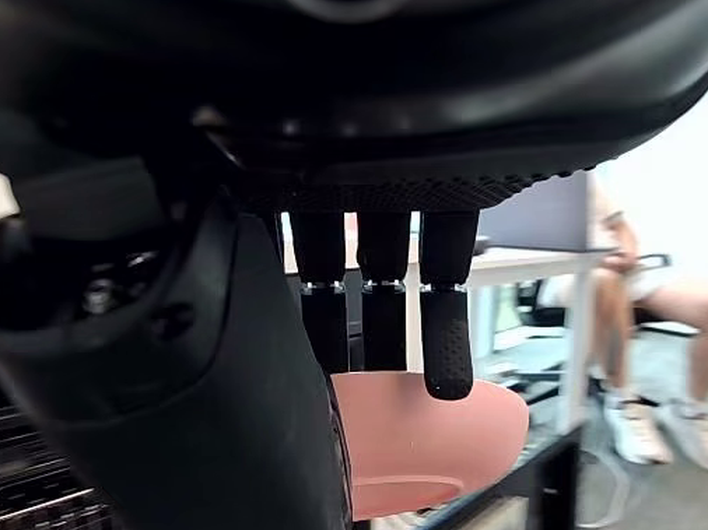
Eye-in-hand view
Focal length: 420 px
Question: Please compare point x=649, y=90 and point x=405, y=457 and say which is nearer to the camera.
Options: point x=405, y=457 | point x=649, y=90
Answer: point x=649, y=90

Question: Please compare point x=365, y=178 and point x=384, y=432 and say which is nearer to the camera.
Options: point x=365, y=178 | point x=384, y=432
Answer: point x=365, y=178

Question: Please compare point x=358, y=382 and point x=139, y=505 and say which is nearer to the camera.
Options: point x=139, y=505 | point x=358, y=382
Answer: point x=139, y=505

